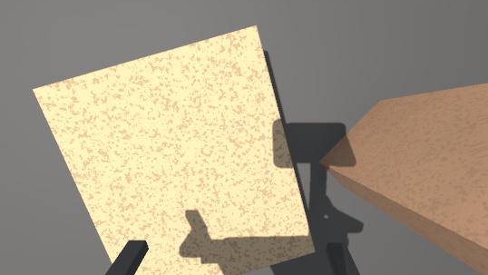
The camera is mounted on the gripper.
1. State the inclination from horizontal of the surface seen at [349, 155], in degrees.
90 degrees.
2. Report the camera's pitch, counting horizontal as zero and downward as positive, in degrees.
86 degrees.
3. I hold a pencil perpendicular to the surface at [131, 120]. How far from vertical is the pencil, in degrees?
0 degrees.
